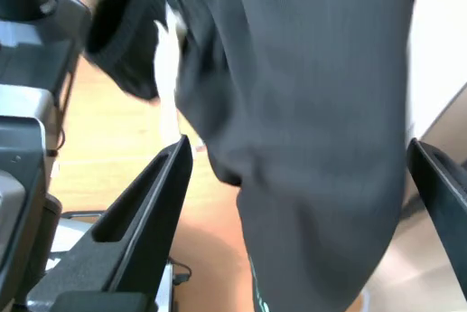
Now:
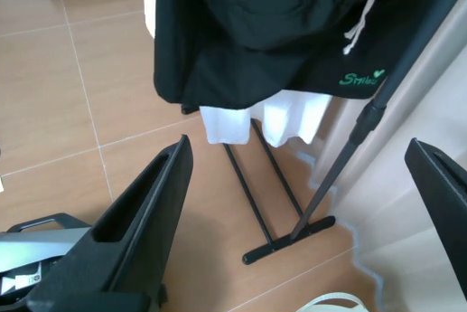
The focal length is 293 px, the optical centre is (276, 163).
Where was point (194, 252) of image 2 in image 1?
[210, 277]
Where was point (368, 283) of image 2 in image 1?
out of view
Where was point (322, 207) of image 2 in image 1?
hidden
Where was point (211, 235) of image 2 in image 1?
[230, 264]
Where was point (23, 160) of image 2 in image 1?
[82, 153]
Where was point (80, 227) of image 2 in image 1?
hidden
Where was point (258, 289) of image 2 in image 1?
out of view
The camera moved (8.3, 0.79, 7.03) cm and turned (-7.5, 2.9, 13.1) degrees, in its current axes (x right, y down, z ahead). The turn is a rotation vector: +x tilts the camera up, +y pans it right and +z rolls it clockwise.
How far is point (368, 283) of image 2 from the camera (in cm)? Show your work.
Same point in image 1: out of view, so can't triangulate
Depth by eye ≈ 110.0 cm
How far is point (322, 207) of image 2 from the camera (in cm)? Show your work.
Same point in image 1: hidden, so can't triangulate
Depth by eye ≈ 121.5 cm
